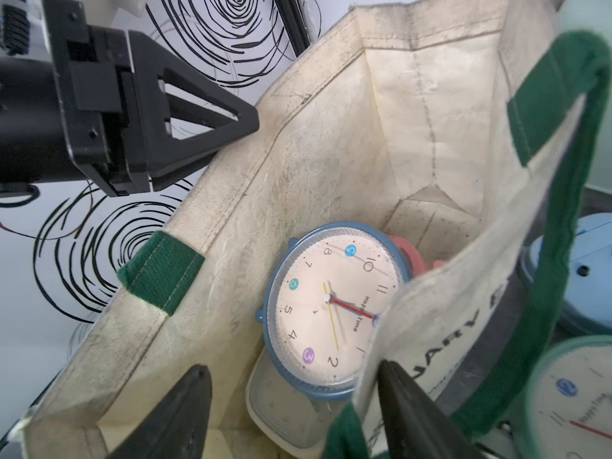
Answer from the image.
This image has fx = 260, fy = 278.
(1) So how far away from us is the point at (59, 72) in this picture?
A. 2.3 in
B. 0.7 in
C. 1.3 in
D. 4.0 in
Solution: D.
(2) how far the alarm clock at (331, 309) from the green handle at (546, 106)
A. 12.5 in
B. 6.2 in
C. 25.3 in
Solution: B.
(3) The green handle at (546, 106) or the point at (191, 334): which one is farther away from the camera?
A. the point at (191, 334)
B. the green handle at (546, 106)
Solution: A.
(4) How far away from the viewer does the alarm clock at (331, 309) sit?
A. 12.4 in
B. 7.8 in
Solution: B.
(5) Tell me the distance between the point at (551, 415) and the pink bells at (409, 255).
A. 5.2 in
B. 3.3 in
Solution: A.
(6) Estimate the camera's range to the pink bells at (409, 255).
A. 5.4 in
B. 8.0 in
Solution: B.
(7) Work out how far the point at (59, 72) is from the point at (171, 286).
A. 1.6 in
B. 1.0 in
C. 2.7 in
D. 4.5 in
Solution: D.
